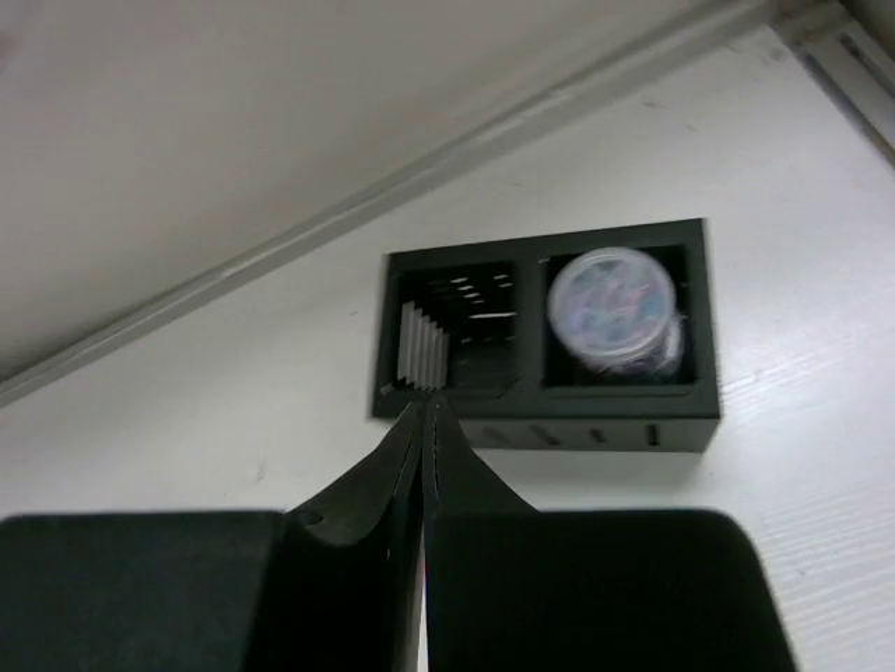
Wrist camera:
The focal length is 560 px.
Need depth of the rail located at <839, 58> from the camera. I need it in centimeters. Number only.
44.0
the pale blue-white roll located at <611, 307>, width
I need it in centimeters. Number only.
6.4
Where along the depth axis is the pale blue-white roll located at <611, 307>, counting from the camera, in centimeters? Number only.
28.3
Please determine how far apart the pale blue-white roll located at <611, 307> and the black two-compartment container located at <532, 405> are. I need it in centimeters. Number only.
6.5
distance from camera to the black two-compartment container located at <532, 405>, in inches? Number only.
11.4
